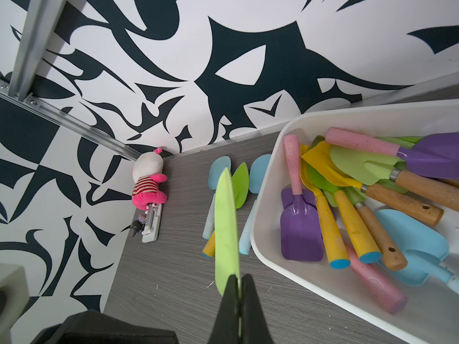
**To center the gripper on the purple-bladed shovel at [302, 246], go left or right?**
right

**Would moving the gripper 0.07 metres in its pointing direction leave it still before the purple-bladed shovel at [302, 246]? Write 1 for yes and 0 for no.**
1

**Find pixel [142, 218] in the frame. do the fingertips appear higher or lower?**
lower

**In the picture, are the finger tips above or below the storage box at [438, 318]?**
above

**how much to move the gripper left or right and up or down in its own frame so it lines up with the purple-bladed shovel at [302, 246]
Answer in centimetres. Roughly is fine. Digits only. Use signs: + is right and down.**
(10, 15)

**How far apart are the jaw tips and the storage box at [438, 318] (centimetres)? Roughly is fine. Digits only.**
27

